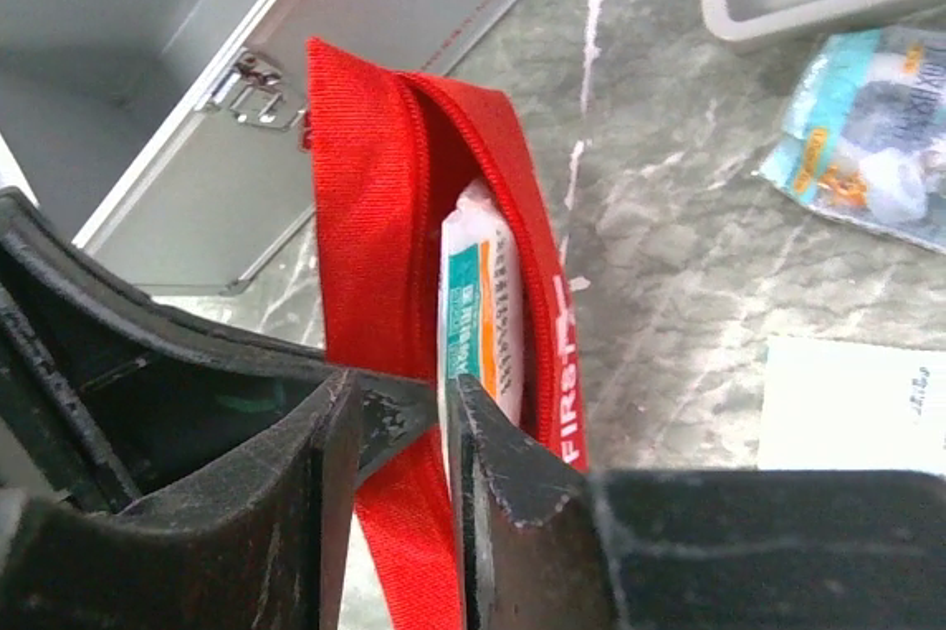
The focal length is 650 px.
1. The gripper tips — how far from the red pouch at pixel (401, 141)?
6.1 centimetres.
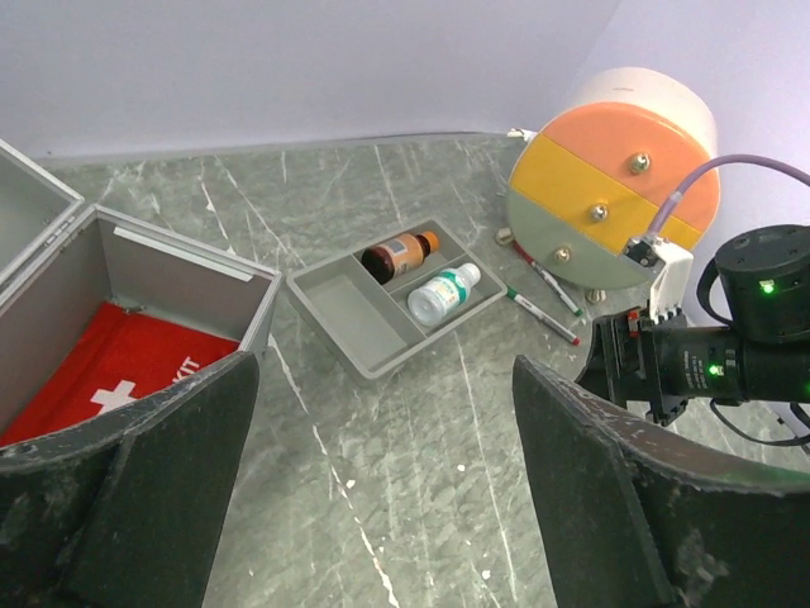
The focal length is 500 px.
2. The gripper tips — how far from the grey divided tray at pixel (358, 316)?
40.9 centimetres.
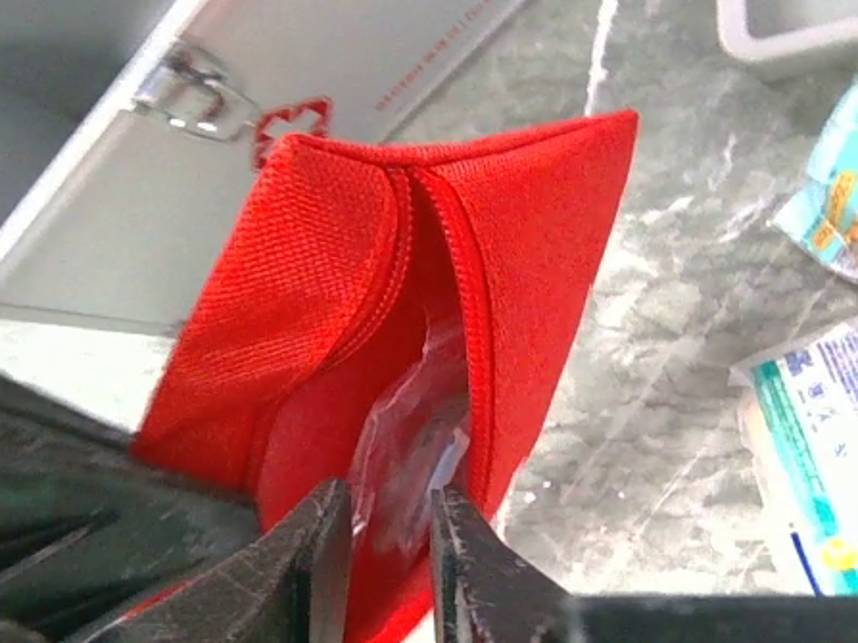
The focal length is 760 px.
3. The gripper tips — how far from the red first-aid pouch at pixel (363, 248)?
4.8 centimetres.
